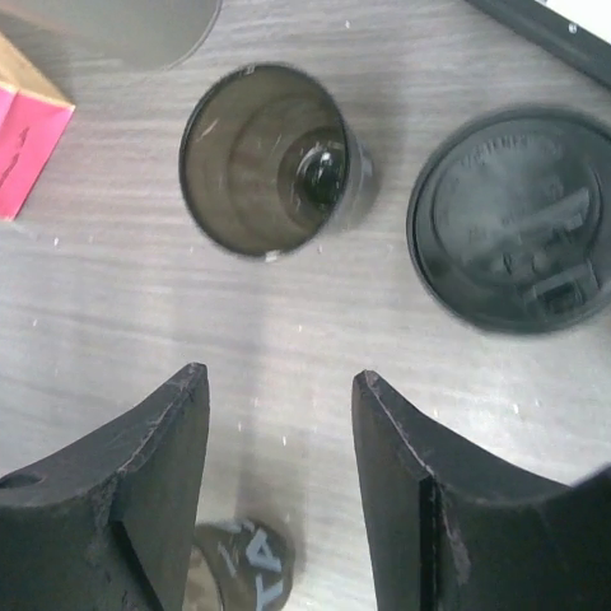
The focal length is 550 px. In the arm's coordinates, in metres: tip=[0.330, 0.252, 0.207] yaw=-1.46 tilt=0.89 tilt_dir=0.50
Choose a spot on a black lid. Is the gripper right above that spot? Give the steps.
Black lid: pixel (531, 206)
Going straight down, the gripper lands at: (423, 320)
Gap right in the image ≈ 0.060 m
Gap up in the image ≈ 0.053 m
Image right, in the arm's axes = (cos(yaw), sin(yaw)) = (cos(-1.46), sin(-1.46)) = (0.111, -0.994)
Image up, in the arm's axes = (-sin(yaw), cos(yaw)) = (0.994, 0.111)
Move = gap right × image right + gap up × image up = 0.060 × (0.111, -0.994) + 0.053 × (0.994, 0.111) = (0.059, -0.054) m
Target = tip + move = (0.330, 0.252) + (0.059, -0.054) = (0.389, 0.198) m
Distance to move = √(0.059² + (-0.054)²) = 0.080 m
Lined up (within 0.02 m)? 0.080 ≥ 0.02, so no
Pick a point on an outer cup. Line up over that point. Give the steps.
Outer cup: pixel (275, 162)
Going straight down, the gripper lands at: (423, 320)
Gap right in the image ≈ -0.078 m
Gap up in the image ≈ 0.092 m
Image right, in the arm's axes = (cos(yaw), sin(yaw)) = (cos(-1.46), sin(-1.46)) = (0.111, -0.994)
Image up, in the arm's axes = (-sin(yaw), cos(yaw)) = (0.994, 0.111)
Move = gap right × image right + gap up × image up = -0.078 × (0.111, -0.994) + 0.092 × (0.994, 0.111) = (0.083, 0.088) m
Target = tip + move = (0.330, 0.252) + (0.083, 0.088) = (0.413, 0.340) m
Distance to move = √(0.083² + 0.088²) = 0.121 m
Lined up before moving (within 0.02 m)? 0.121 ≥ 0.02, so no
